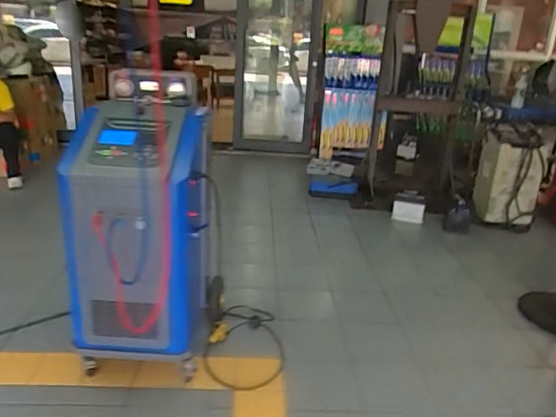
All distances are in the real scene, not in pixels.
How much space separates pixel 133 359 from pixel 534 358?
5.590ft

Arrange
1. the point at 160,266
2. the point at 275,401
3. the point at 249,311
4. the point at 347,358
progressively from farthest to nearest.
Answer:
the point at 249,311, the point at 347,358, the point at 275,401, the point at 160,266

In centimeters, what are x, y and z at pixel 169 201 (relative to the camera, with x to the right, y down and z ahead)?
(-35.8, -2.4, 161.0)

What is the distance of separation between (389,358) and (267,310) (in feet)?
2.10

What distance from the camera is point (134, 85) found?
5.852 ft

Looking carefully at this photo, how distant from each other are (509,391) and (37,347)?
1.96 metres

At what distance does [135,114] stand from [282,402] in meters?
1.18

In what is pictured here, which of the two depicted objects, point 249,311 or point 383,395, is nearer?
point 383,395

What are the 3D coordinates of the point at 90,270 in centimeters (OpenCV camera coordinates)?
(-63.7, 21.1, 165.0)

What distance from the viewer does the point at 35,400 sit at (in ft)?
5.69

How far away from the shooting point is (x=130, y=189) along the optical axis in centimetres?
158.2

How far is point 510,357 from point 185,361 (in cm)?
138.5

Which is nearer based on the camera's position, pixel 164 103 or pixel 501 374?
pixel 164 103

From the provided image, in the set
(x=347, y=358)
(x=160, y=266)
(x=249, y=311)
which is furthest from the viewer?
(x=249, y=311)

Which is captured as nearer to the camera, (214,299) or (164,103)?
(164,103)

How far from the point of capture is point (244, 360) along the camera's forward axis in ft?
6.58

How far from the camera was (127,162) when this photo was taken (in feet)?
5.21

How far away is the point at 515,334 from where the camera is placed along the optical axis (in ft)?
7.61

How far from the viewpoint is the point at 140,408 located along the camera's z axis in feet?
5.75

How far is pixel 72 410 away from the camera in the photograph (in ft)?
5.67

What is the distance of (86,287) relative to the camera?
1701 mm

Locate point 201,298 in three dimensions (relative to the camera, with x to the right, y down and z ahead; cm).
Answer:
(-31.7, 37.0, 200.6)

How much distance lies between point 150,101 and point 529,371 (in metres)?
1.89
